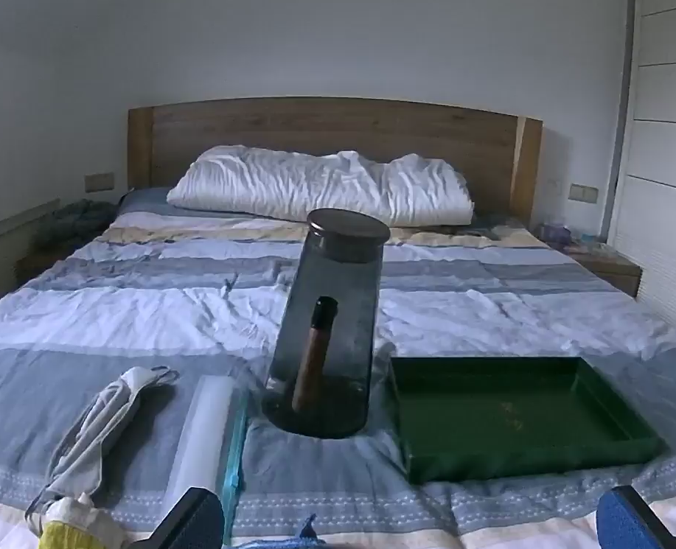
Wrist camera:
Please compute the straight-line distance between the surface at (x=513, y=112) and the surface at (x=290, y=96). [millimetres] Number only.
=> 1019
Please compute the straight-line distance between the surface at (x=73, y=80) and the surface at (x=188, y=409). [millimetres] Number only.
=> 2093
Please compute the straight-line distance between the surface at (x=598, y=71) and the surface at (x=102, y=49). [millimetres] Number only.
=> 2405
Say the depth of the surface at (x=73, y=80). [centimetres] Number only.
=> 183.8
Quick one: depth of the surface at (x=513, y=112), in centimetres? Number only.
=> 196.2
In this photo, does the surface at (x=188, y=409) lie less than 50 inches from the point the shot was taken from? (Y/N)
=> Y
